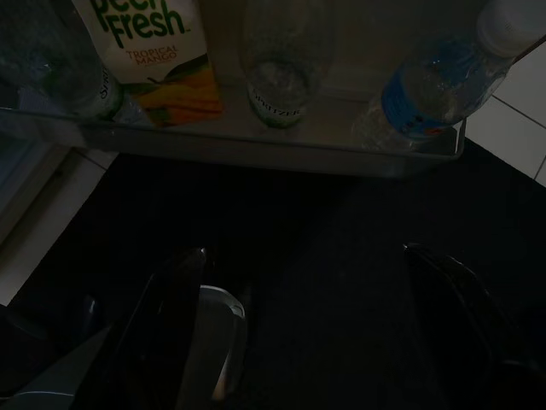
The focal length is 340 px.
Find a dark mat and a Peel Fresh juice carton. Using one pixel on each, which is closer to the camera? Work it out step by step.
Dark mat: pixel (342, 222), depth ≈ 62.3 cm
Peel Fresh juice carton: pixel (158, 52), depth ≈ 20.7 cm
Compare the depths: 20.7 < 62.3
Closer: Peel Fresh juice carton
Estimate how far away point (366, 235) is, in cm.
62.5
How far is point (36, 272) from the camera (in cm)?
58.5
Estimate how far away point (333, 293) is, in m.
0.603
